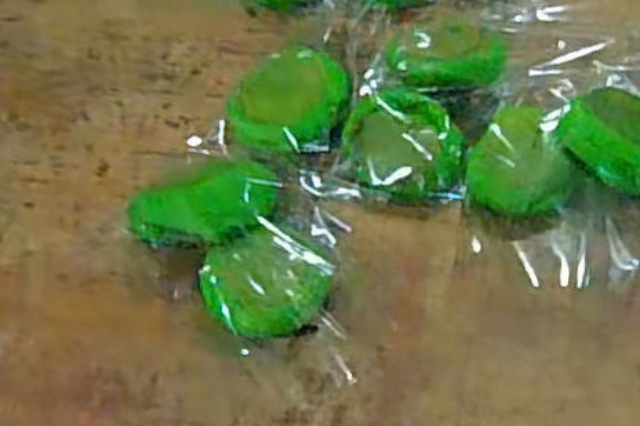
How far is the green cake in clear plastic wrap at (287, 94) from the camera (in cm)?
61.1
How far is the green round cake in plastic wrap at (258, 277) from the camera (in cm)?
52.6
